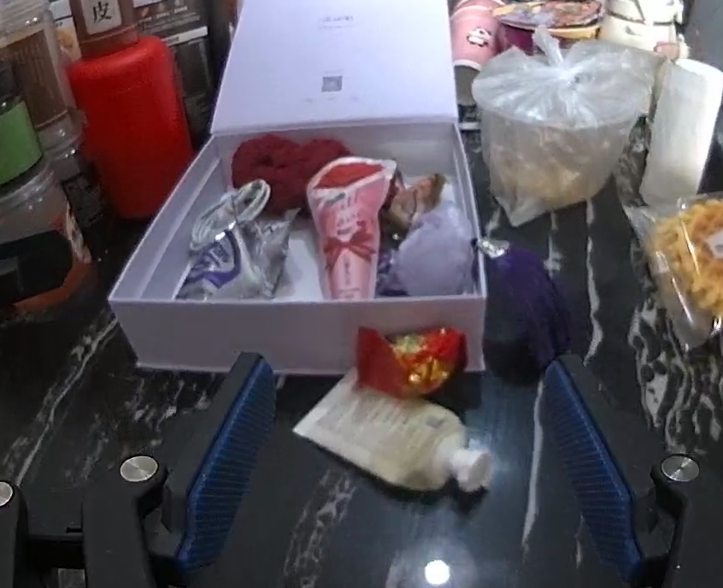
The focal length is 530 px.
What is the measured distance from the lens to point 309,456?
0.898 feet

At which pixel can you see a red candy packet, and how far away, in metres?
(413, 361), 0.261 metres

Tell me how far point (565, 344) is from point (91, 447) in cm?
29.6

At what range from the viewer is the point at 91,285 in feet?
1.285

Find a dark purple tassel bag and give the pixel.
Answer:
(524, 314)

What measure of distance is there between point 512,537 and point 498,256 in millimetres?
151

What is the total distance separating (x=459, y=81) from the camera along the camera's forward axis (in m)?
0.558

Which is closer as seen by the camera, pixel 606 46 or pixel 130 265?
pixel 130 265

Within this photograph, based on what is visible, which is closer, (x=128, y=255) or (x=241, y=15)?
(x=128, y=255)

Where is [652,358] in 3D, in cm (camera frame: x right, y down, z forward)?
(17.7, 4.5, 28.9)

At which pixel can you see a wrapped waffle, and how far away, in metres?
(720,263), 0.271 metres

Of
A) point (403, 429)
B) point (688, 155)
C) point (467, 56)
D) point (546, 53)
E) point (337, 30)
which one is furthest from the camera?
point (467, 56)

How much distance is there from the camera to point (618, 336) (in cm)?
30.7

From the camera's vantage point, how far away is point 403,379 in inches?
10.31

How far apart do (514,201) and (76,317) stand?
361 millimetres

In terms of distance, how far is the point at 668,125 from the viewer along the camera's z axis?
34.9 cm

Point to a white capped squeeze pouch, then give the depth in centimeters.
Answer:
[396,434], 25.7 centimeters

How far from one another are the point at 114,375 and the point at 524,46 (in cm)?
51.2

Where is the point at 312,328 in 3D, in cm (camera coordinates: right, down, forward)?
(-2.7, 1.9, 28.9)

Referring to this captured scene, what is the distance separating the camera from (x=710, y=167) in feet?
1.442

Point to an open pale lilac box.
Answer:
[216,332]

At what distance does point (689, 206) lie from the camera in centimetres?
30.3
